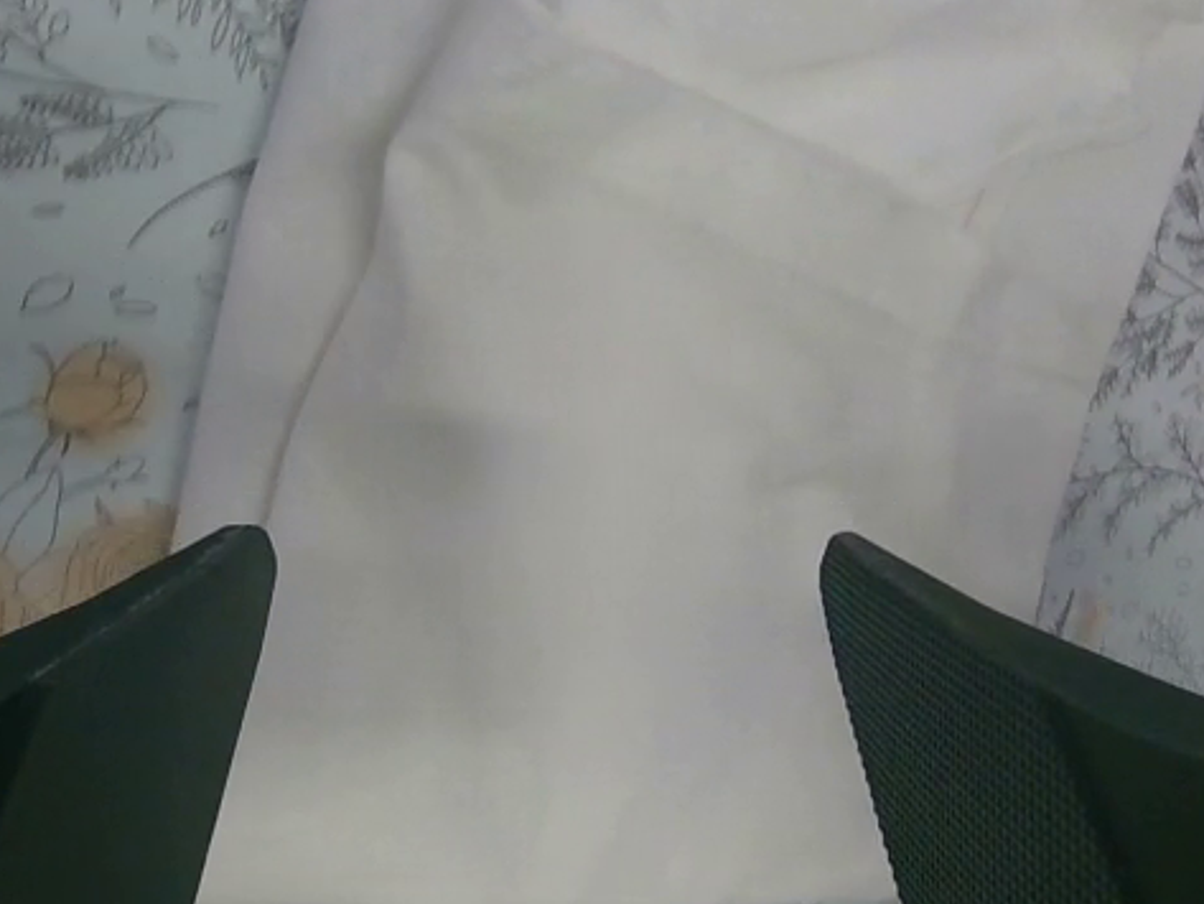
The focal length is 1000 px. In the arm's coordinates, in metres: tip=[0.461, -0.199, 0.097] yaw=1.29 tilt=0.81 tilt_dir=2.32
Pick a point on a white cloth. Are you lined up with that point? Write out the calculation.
White cloth: pixel (724, 154)
Spot straight below the gripper: (369, 447)
Offset right in the image ≈ 0.090 m
Offset up in the image ≈ 0.064 m
Image right, in the arm's axes = (cos(yaw), sin(yaw)) = (cos(1.29), sin(1.29)) = (0.277, 0.961)
Image up, in the arm's axes = (-sin(yaw), cos(yaw)) = (-0.961, 0.277)
Move = offset right × image right + offset up × image up = 0.090 × (0.277, 0.961) + 0.064 × (-0.961, 0.277) = (-0.037, 0.104) m
Target = tip + move = (0.461, -0.199) + (-0.037, 0.104) = (0.424, -0.095) m
Distance to move = √((-0.037)² + 0.104²) = 0.110 m
Lined up (within 0.02 m)? 0.110 ≥ 0.02, so no
